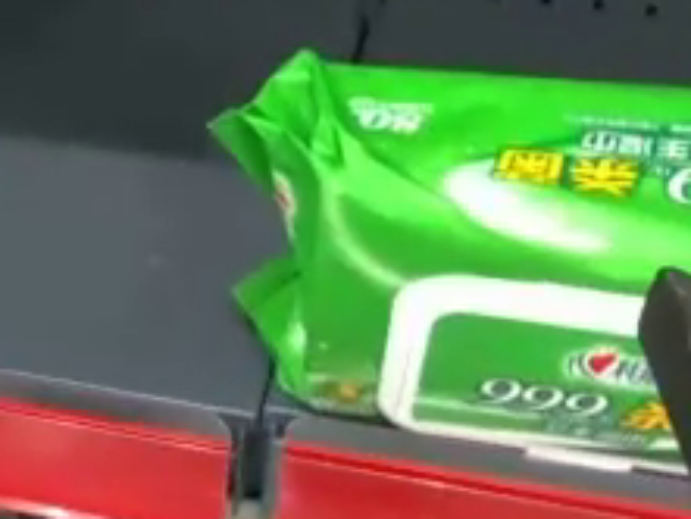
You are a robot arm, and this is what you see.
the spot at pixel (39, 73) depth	0.48 m
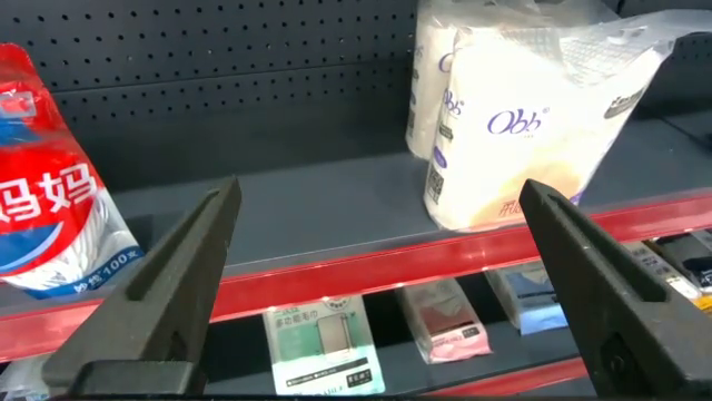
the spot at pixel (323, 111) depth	0.50 m
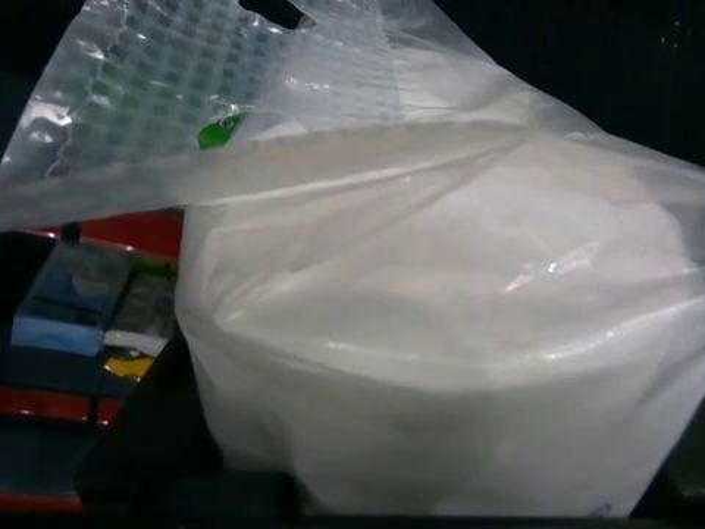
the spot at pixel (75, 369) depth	0.76 m
